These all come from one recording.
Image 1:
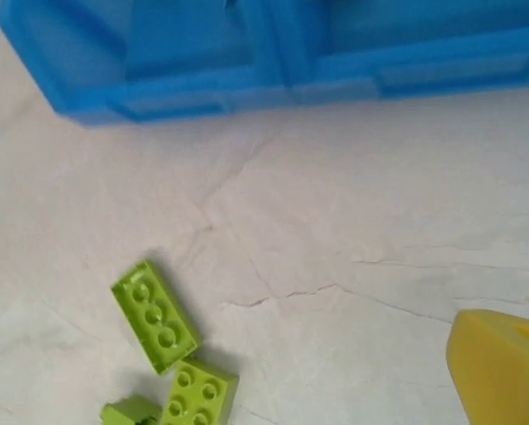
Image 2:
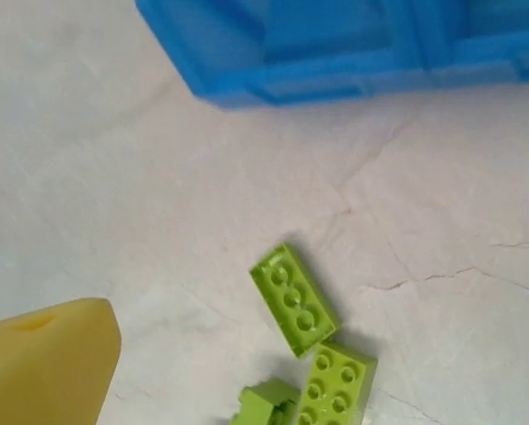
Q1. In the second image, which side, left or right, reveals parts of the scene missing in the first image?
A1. left

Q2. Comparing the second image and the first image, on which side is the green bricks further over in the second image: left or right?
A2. right

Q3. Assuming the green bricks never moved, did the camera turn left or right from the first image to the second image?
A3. left

